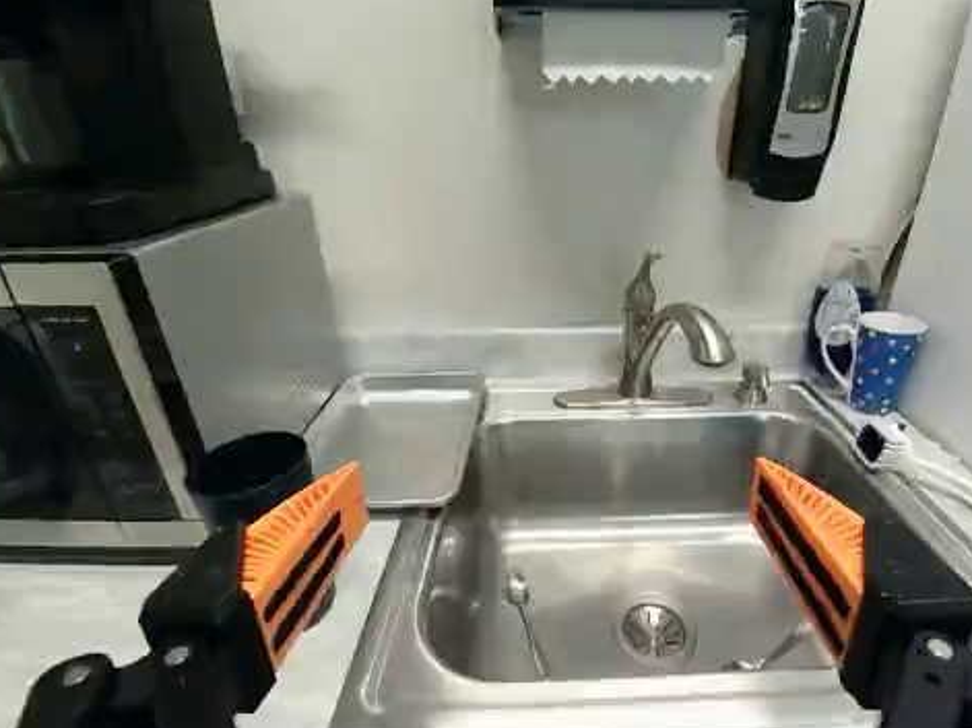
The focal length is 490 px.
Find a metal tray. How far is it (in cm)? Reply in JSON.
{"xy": [403, 425], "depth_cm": 74.8}
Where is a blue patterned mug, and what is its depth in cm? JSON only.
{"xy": [886, 341], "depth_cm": 70.6}
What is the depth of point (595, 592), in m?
0.726
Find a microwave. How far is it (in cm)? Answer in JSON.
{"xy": [54, 384], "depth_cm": 40.9}
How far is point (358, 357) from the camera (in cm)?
84.7
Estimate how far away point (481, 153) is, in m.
0.742
